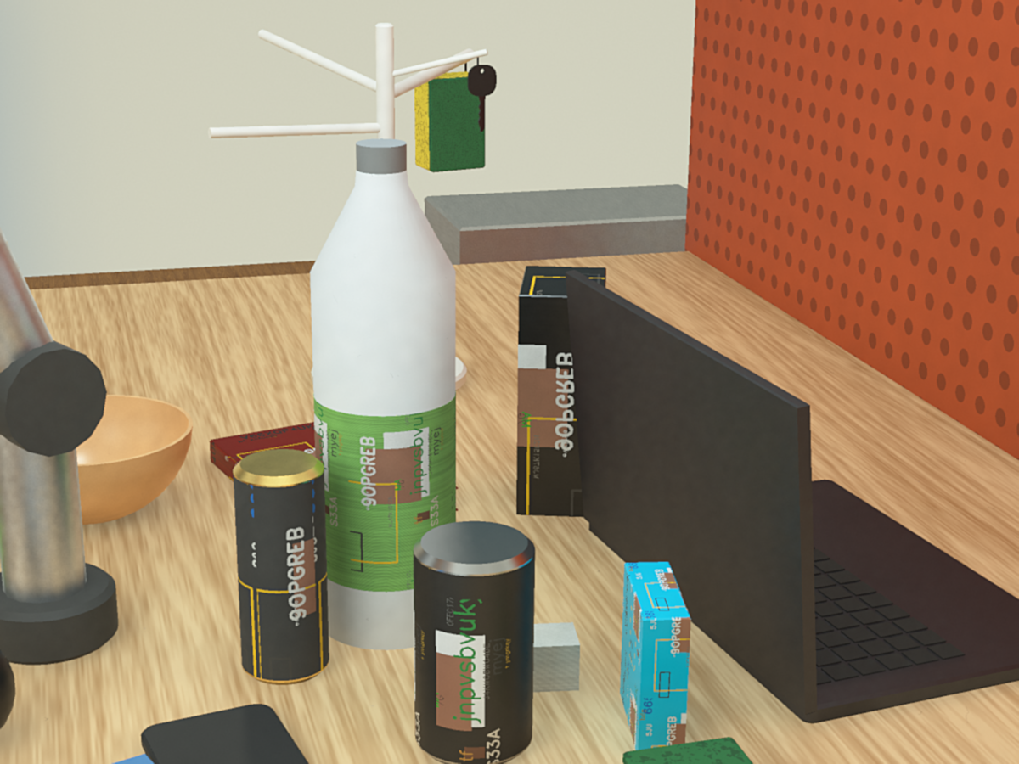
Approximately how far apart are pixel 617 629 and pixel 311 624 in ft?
0.674

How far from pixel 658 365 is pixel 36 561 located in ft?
1.314

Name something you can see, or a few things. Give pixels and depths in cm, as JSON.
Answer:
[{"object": "can", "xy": [474, 642], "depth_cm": 88.1}, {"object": "sponge", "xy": [447, 125], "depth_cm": 156.3}]

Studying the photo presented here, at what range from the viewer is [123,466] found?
1.177 meters

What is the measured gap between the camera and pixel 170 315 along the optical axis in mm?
1756

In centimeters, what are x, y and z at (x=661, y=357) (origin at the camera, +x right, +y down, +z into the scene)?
(9.5, -1.5, 103.5)

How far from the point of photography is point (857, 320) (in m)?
1.628

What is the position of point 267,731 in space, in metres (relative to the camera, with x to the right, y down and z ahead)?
(-0.135, 0.195, 0.929)

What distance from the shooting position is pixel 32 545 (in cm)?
100.8

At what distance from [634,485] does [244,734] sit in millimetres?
327

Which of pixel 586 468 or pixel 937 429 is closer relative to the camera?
pixel 586 468

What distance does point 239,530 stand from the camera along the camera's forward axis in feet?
3.196

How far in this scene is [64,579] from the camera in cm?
102.3

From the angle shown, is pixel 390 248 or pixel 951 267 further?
pixel 951 267

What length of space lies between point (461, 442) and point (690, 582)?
37.5cm

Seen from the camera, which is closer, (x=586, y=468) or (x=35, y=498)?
(x=35, y=498)

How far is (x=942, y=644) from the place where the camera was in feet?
3.367

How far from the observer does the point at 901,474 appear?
1337 mm
